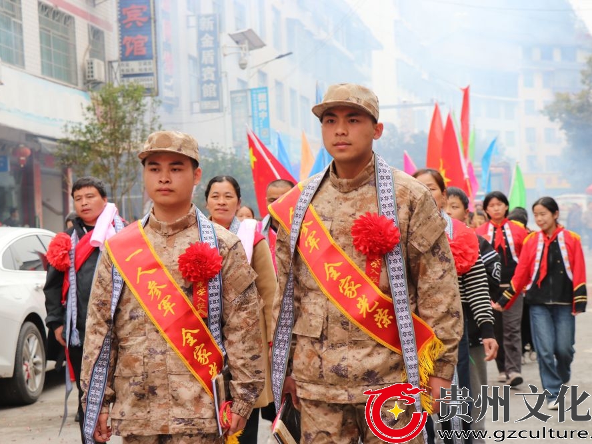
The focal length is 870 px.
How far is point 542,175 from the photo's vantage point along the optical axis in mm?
56675

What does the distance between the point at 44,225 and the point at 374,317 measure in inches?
750

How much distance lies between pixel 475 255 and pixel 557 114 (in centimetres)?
3418

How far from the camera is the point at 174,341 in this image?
3.29m

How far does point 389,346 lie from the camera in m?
3.21

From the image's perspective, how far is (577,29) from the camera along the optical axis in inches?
1792

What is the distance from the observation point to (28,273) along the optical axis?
25.3 feet

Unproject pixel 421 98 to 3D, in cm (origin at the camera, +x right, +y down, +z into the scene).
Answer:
(673, -662, 4643)

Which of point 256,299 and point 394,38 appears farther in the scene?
point 394,38

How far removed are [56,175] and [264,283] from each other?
17.8 m

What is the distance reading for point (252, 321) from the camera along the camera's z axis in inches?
134

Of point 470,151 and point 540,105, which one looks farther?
point 540,105

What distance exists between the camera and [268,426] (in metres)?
6.57

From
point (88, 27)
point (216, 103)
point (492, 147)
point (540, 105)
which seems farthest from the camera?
point (540, 105)

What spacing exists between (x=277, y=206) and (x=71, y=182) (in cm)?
1691

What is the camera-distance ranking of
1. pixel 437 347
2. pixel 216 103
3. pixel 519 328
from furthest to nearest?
pixel 216 103, pixel 519 328, pixel 437 347

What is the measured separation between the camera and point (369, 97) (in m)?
3.33

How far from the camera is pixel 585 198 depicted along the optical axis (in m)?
39.9

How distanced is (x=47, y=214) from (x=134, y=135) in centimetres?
467

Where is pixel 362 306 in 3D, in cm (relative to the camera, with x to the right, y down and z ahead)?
(25, 31, 323)

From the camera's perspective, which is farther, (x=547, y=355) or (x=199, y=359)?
(x=547, y=355)

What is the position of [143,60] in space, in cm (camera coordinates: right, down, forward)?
(-392, -416, 2230)

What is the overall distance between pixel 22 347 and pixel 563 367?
444cm
